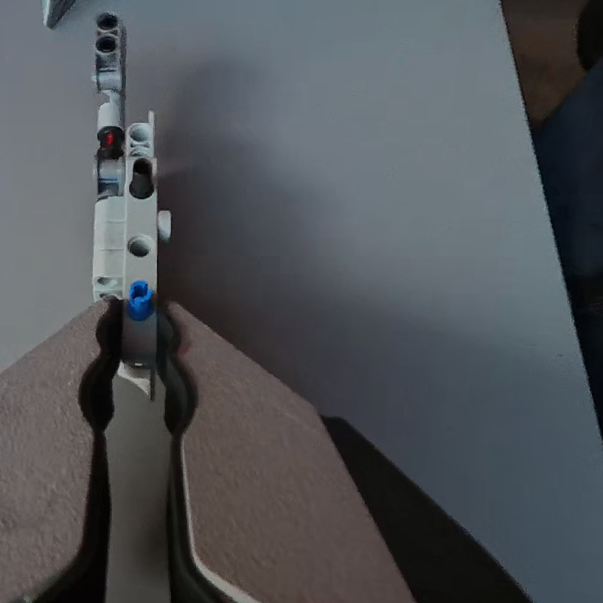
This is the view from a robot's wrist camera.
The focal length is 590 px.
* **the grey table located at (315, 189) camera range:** 20.4 centimeters
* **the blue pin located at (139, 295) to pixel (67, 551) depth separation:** 6.2 centimeters
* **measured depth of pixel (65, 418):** 8.7 centimeters
